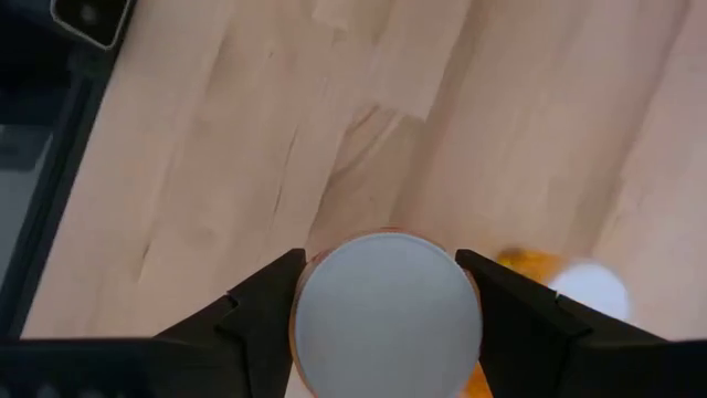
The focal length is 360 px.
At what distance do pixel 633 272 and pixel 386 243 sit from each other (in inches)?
9.91

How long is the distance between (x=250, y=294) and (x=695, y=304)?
32.6cm

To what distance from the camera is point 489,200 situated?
23.8 centimetres

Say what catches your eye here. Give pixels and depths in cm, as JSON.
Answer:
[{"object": "upright medicine bottle", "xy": [387, 310], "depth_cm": 8.5}]

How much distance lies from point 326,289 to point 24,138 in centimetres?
24.5

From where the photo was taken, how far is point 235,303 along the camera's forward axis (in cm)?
6.8

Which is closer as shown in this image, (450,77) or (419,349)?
(419,349)

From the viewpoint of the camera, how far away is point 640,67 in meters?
0.238

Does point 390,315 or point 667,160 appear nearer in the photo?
point 390,315

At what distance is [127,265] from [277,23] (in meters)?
0.182

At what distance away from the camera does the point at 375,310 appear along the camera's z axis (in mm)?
85

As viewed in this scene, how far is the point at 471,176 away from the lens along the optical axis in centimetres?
23.6

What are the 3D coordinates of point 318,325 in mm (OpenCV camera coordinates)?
(-8, 29, 83)

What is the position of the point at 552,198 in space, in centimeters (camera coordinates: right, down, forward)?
(13.7, -0.2, 24.0)

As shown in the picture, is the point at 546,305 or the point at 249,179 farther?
the point at 249,179

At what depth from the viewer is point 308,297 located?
0.275 feet

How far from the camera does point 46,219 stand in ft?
0.726

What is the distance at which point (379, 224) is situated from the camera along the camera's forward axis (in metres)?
0.235
